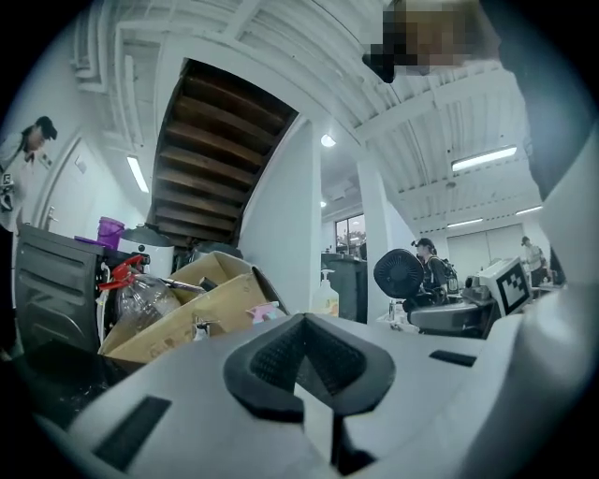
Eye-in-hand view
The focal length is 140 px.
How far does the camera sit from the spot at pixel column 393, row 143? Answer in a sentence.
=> The spot at pixel column 393, row 143 is at a depth of 152.9 cm.
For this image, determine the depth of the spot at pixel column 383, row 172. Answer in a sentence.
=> The distance between the lens and the spot at pixel column 383, row 172 is 195.5 cm.
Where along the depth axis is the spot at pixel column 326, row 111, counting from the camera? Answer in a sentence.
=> The spot at pixel column 326, row 111 appears at a camera distance of 107.5 cm.
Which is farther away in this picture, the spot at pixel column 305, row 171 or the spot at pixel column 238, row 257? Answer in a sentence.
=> Of the spot at pixel column 305, row 171 and the spot at pixel column 238, row 257, the one farther from the camera is the spot at pixel column 238, row 257.
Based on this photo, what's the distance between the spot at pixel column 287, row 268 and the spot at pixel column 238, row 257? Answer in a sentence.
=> A string stretched from the spot at pixel column 287, row 268 to the spot at pixel column 238, row 257 would measure 62.9 cm.
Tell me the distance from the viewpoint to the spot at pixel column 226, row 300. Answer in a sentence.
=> The spot at pixel column 226, row 300 is at a depth of 33.1 cm.
